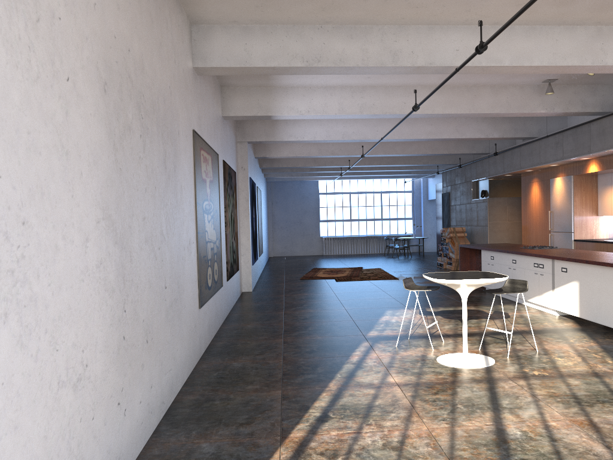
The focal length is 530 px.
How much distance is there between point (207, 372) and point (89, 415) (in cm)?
290

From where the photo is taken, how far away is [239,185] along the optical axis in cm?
1226

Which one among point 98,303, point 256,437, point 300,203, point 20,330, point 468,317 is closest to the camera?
point 20,330

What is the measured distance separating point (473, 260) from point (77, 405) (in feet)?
35.5

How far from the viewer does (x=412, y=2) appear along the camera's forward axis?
5.87 meters

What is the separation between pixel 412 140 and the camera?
12.7 meters

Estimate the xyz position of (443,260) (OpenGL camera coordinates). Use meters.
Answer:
(3.68, -0.60, -16.97)

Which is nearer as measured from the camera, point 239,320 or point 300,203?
point 239,320

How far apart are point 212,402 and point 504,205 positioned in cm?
1237

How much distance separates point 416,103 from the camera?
8245mm

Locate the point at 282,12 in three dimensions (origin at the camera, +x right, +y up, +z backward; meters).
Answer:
(-0.53, 2.61, -6.03)

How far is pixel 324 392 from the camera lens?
16.1 feet

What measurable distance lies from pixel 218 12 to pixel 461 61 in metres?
2.99

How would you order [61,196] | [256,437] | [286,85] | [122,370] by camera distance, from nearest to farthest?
[61,196], [122,370], [256,437], [286,85]

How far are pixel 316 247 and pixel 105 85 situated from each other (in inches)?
880

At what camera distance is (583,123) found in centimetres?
1003

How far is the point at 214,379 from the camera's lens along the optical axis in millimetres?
5396

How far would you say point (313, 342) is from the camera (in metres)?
6.95

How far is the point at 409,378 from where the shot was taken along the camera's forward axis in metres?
5.25

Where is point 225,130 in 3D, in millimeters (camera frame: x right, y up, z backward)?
(-1901, 2038, -9710)

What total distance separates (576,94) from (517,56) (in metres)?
3.80

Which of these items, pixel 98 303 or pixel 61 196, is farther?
pixel 98 303

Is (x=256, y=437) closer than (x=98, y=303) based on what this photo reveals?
No
